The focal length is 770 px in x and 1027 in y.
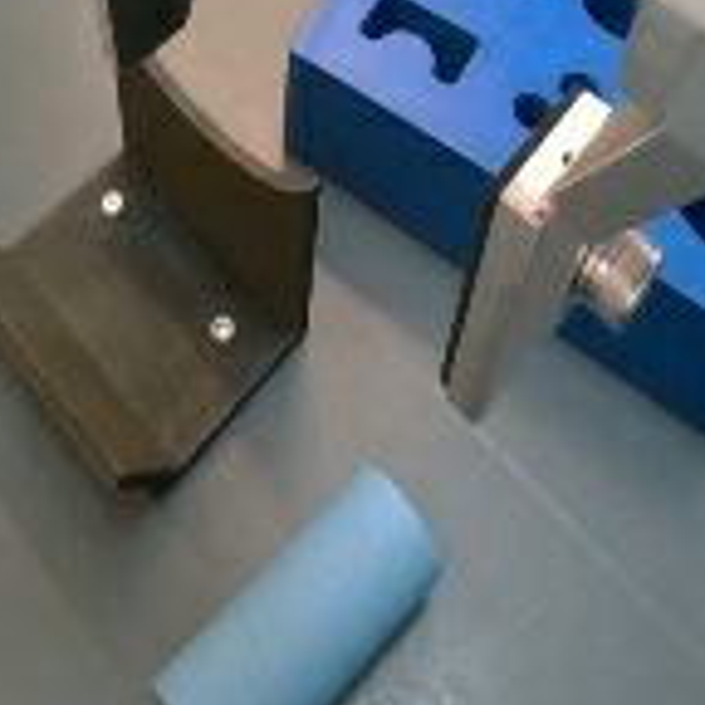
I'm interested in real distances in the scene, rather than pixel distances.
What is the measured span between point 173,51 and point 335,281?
14.6 centimetres

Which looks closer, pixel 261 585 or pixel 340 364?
pixel 261 585

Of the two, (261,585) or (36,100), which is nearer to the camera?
(261,585)

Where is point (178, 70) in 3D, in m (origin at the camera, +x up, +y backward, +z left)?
(0.116, -0.407, 0.095)

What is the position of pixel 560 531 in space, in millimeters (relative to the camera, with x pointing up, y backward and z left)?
(-53, -318, -82)

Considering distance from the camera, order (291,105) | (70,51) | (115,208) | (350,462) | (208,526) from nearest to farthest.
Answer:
(208,526), (350,462), (115,208), (291,105), (70,51)

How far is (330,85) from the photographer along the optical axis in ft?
1.146

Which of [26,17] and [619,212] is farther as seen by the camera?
[26,17]

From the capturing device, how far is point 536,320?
4.69 inches

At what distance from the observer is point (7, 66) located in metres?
0.393

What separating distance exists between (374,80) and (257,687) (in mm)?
203

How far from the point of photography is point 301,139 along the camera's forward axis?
0.380 m

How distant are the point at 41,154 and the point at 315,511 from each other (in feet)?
0.651

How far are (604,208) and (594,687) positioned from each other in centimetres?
22.5

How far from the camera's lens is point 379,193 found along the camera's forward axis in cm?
37.1

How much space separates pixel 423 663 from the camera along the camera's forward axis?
28.8 centimetres

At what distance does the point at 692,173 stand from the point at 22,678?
256 mm

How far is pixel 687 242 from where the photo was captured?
324mm

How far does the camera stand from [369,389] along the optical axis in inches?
13.22

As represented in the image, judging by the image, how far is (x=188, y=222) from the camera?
1.158 ft

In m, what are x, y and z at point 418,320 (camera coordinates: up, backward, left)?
(0.011, -0.354, -0.029)

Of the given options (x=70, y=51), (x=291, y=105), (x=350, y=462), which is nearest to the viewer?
(x=350, y=462)

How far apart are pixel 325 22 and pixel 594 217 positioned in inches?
11.03
